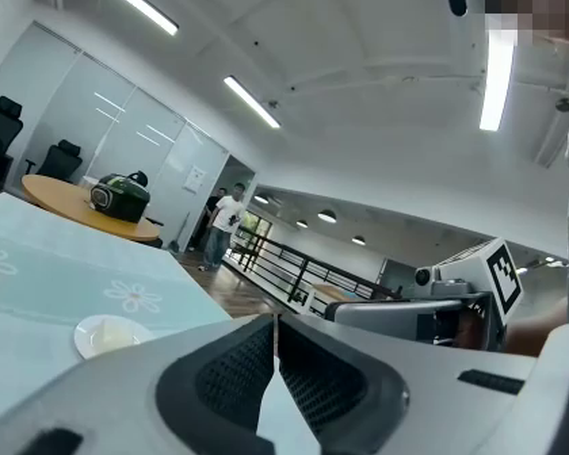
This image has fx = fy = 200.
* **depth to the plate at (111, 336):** 0.27 m
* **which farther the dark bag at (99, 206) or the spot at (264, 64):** the spot at (264, 64)
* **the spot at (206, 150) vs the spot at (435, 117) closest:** the spot at (435, 117)
